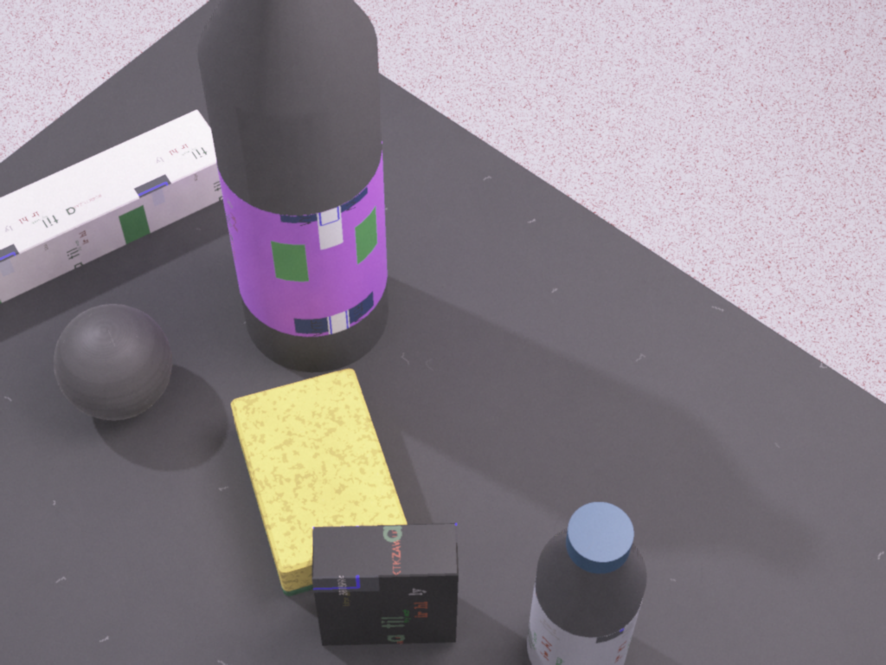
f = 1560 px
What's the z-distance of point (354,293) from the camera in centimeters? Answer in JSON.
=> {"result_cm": 87.8}
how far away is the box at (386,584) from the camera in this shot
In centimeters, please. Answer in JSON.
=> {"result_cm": 77.2}
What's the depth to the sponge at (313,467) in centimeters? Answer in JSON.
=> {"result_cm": 85.9}
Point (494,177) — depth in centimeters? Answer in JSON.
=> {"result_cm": 101.4}
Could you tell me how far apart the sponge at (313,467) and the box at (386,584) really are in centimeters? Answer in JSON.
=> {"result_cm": 10.9}
